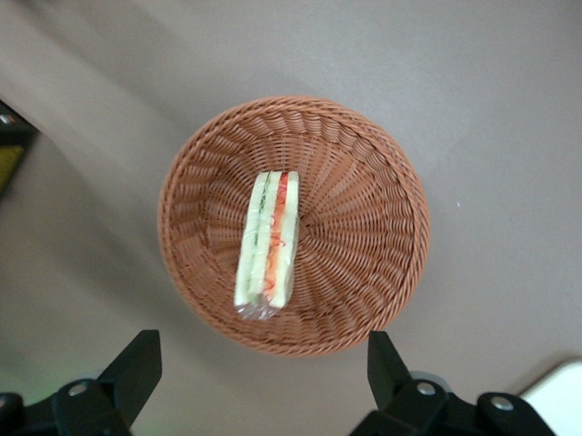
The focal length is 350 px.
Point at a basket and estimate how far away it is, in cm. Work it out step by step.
Pixel: (362, 247)
Edges: (158, 226), (428, 226)
Size in the image = 428 − 158 = 270 px
Real size ≈ 29.0 cm
Depth = focal length × real size ÷ size in the image = 350 × 29.0 ÷ 270 = 37.6 cm
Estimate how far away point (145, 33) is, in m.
0.390
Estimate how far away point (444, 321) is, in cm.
44.6
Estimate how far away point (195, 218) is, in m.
0.419
